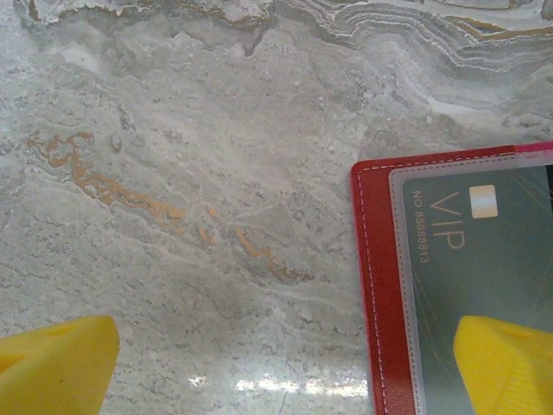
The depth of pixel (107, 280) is 13 centimeters.
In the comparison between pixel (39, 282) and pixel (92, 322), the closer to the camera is pixel (92, 322).
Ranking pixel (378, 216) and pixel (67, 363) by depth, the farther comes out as pixel (378, 216).
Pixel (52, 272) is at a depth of 13 centimeters.
